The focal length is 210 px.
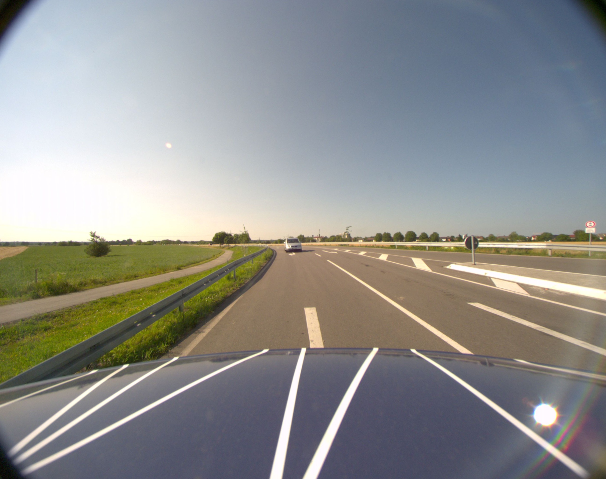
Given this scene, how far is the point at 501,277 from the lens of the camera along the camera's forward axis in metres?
7.12

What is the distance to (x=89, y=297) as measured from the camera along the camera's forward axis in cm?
1012

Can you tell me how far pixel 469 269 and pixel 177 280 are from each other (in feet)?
53.4

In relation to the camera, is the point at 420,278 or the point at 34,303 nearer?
the point at 420,278

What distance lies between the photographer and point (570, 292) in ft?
17.3

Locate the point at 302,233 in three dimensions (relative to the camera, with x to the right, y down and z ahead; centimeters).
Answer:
(-70, -298, 7453)

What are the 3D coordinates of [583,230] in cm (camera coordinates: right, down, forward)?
(2512, -105, 1916)

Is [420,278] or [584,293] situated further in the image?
[420,278]

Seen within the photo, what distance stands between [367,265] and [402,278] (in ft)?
12.8

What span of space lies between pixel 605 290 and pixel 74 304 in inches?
679

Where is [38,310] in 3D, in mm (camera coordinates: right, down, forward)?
(-9680, 2515, 7767)

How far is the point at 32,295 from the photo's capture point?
9552 mm

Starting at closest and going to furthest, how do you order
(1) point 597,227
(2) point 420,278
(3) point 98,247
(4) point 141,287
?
(2) point 420,278
(4) point 141,287
(1) point 597,227
(3) point 98,247

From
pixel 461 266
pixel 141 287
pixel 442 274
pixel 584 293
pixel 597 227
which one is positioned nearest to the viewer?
pixel 584 293

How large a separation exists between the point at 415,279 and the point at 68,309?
42.6 feet

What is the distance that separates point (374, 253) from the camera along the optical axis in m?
18.7

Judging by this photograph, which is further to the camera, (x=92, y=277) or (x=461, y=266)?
(x=92, y=277)

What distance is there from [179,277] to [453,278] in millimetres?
18348

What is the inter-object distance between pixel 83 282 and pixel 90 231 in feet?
192

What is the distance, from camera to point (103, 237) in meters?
56.0

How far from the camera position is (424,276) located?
27.7 feet

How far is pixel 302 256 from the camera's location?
1898cm

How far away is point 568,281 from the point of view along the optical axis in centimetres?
622
